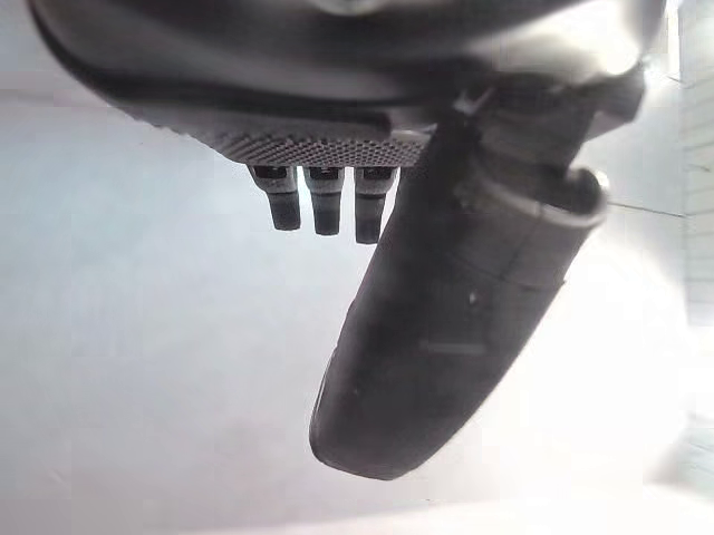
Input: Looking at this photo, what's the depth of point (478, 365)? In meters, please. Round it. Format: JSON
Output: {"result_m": 0.05}
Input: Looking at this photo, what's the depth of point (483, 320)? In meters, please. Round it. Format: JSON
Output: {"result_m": 0.05}
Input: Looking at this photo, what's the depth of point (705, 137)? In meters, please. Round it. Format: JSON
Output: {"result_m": 1.31}
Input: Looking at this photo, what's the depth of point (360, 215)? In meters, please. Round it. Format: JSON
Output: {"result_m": 0.15}
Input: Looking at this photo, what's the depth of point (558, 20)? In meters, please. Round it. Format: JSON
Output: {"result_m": 0.04}
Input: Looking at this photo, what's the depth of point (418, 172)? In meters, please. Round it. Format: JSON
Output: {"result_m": 0.05}
